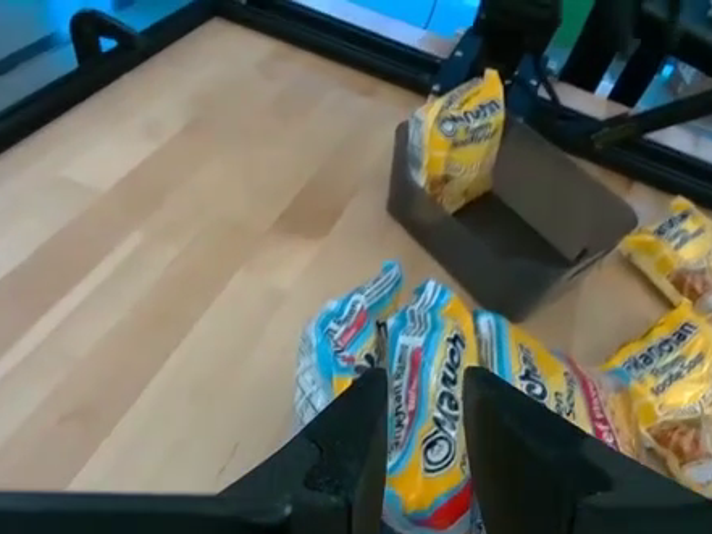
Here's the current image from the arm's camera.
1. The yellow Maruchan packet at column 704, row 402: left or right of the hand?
right
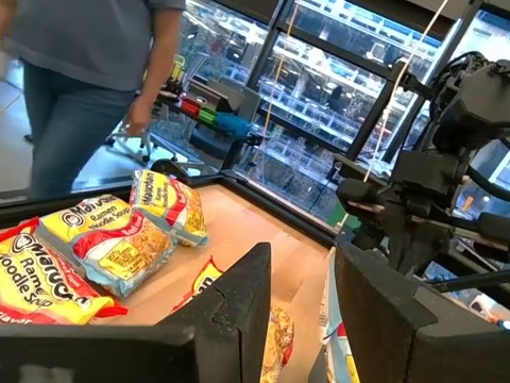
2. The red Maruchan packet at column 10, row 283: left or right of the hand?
left
